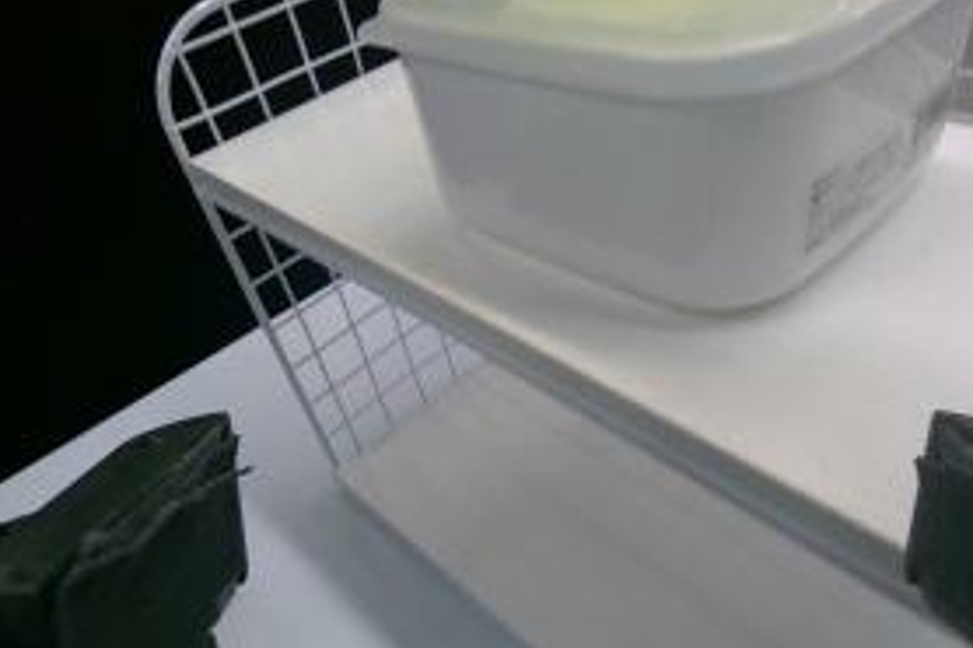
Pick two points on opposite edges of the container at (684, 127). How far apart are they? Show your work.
True size: about 12.6 cm
Edge pixels: (428, 147), (932, 147)
Apparent size = 932 - 428 = 504 px
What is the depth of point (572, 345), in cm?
18.0
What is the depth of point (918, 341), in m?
0.161
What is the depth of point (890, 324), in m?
0.167
